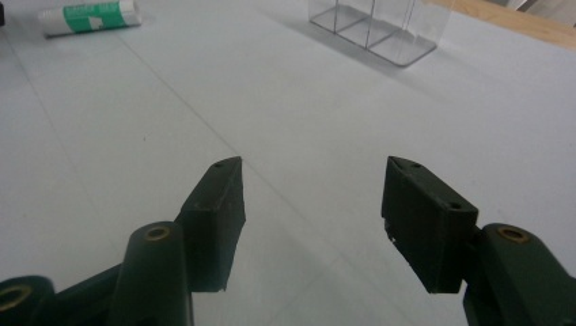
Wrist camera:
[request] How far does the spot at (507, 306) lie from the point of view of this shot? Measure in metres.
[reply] 0.053 m
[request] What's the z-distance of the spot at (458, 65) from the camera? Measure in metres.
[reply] 0.264 m
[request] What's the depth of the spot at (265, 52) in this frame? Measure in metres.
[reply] 0.287 m
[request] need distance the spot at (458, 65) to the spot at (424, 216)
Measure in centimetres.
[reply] 24.1 cm
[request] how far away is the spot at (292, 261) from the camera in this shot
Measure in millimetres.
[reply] 158 mm
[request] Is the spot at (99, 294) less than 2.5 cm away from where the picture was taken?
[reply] no
